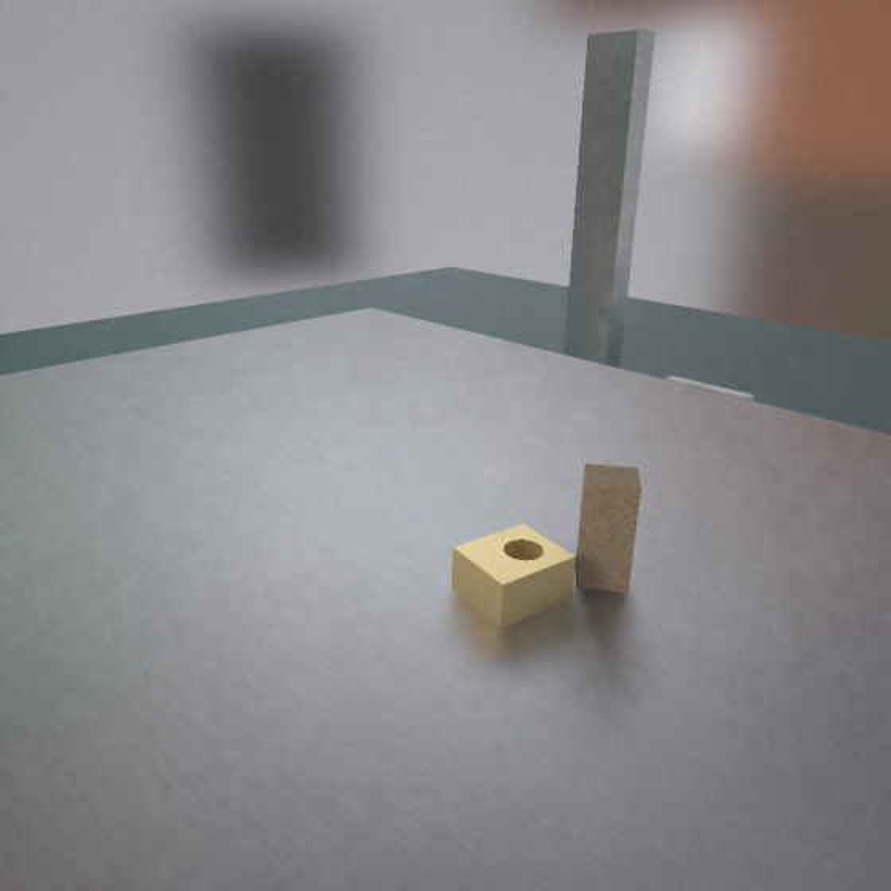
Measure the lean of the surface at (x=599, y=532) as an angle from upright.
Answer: 0 deg
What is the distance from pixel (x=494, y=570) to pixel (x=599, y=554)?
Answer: 8 cm
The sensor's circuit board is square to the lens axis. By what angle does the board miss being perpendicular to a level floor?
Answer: 23 deg
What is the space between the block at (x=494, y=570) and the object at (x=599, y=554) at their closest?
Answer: 1 cm
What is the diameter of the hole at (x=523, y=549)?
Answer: 3 cm
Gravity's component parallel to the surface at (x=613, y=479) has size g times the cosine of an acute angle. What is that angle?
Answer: 88 deg
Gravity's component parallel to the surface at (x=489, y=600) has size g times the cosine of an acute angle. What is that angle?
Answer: 0 deg
